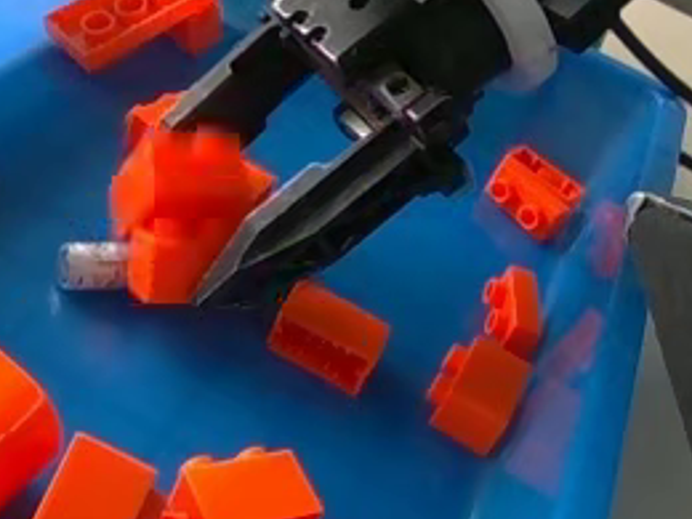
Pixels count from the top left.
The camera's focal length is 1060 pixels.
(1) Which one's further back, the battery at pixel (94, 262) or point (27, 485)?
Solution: battery at pixel (94, 262)
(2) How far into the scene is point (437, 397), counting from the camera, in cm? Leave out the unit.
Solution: 29.4
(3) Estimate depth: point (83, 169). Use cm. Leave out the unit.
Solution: 31.7
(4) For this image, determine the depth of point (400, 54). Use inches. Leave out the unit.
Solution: 10.8
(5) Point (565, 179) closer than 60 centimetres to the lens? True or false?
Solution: true
